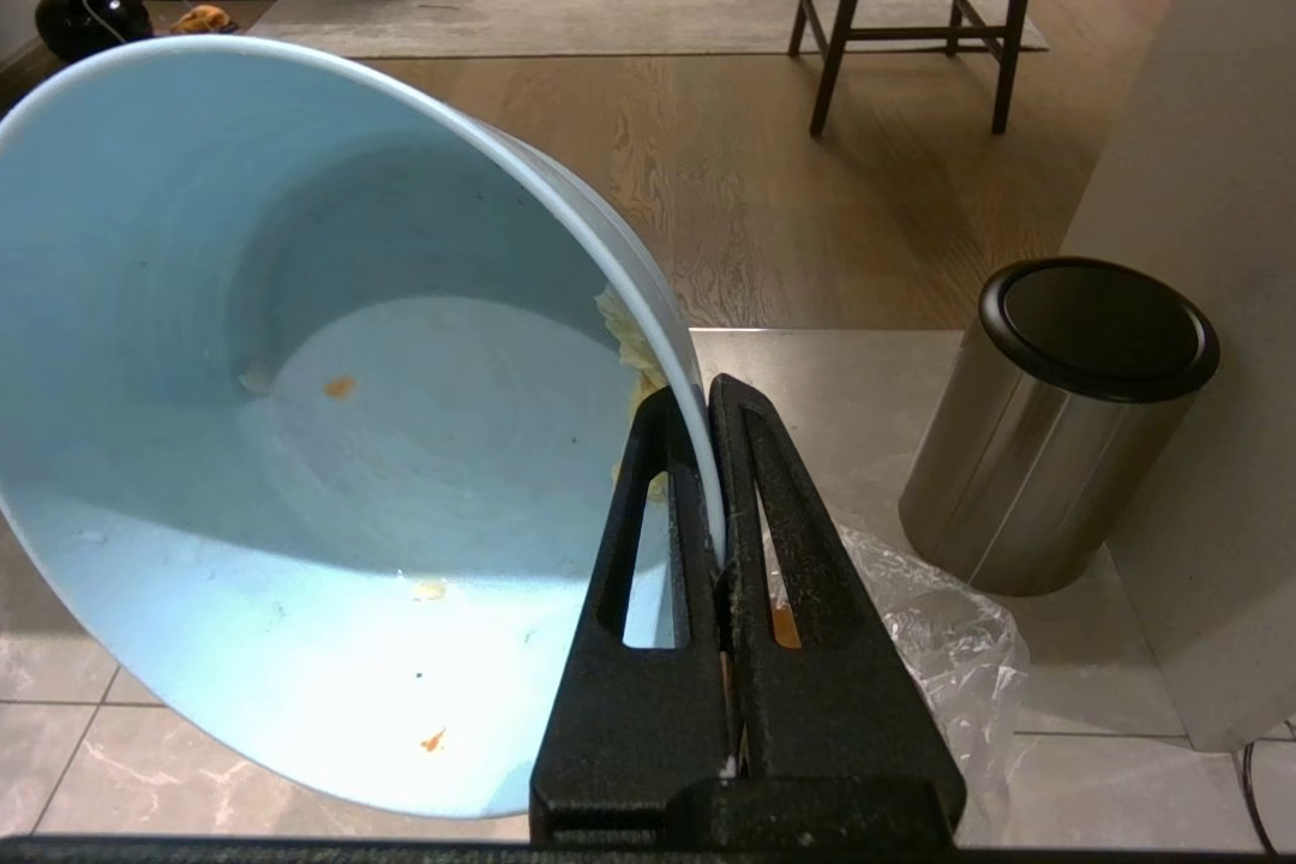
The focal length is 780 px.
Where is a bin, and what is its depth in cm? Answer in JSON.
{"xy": [1089, 352], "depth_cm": 67.1}
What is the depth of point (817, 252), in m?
1.319
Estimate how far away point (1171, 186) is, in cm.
78.2
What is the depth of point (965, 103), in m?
1.681
